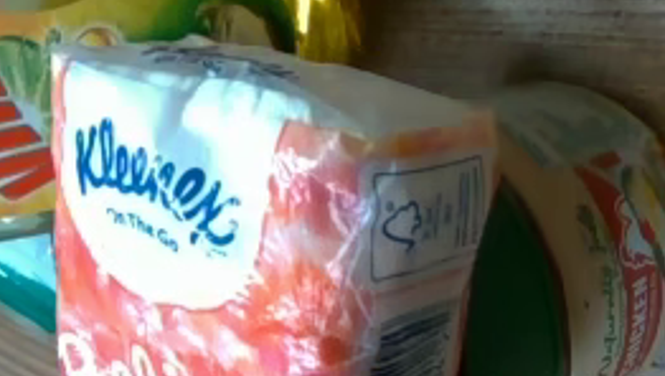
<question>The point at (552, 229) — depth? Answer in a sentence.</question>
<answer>The point at (552, 229) has a depth from the camera of 4.7 inches.</answer>
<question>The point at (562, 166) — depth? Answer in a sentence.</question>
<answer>The point at (562, 166) has a depth from the camera of 5.2 inches.</answer>
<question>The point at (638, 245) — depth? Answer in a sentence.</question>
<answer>The point at (638, 245) has a depth from the camera of 5.3 inches.</answer>
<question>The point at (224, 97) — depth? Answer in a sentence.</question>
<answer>The point at (224, 97) has a depth from the camera of 3.4 inches.</answer>
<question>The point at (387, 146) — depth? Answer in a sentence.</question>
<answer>The point at (387, 146) has a depth from the camera of 3.1 inches.</answer>
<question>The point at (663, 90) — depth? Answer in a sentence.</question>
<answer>The point at (663, 90) has a depth from the camera of 6.3 inches.</answer>
